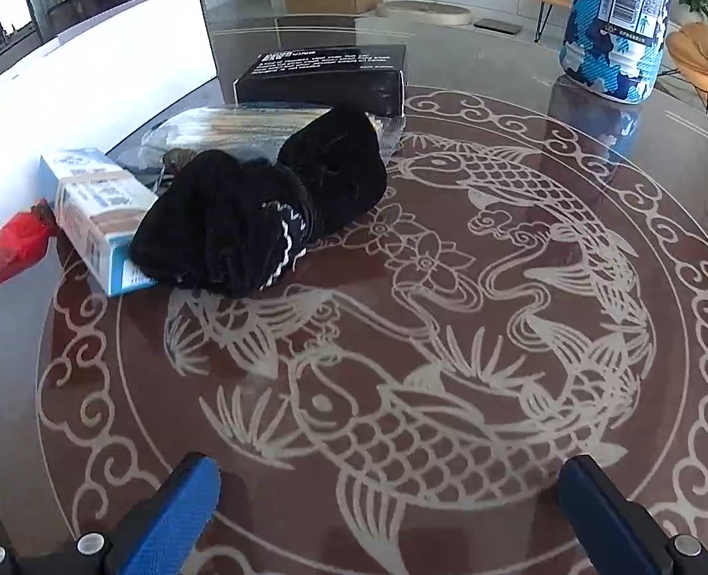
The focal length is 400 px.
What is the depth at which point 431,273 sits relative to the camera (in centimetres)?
15.6

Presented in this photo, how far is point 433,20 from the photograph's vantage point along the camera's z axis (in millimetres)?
2036

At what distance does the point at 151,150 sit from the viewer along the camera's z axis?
0.196 metres

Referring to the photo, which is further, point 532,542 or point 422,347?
point 422,347

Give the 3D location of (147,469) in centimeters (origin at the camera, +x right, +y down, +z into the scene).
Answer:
(-7.3, 6.0, 11.6)

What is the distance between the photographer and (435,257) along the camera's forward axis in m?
0.162

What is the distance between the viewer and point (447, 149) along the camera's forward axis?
21.2cm

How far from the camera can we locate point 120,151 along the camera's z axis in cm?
26.3

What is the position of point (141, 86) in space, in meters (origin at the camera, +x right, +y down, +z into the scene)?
(-0.174, -0.168, 0.267)

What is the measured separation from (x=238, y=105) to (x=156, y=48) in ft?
0.432

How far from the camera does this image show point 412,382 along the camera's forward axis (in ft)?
0.421

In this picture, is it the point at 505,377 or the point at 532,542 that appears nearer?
the point at 532,542

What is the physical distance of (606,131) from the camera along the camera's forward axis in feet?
0.755

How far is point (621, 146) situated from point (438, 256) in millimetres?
177

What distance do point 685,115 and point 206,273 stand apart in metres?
0.425

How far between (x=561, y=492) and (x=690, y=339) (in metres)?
0.099

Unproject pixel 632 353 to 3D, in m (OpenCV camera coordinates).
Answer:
(0.106, 0.022, 0.126)

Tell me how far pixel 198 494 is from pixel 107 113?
0.292 m

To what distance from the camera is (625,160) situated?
0.207 meters

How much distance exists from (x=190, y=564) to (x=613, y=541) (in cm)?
11.8
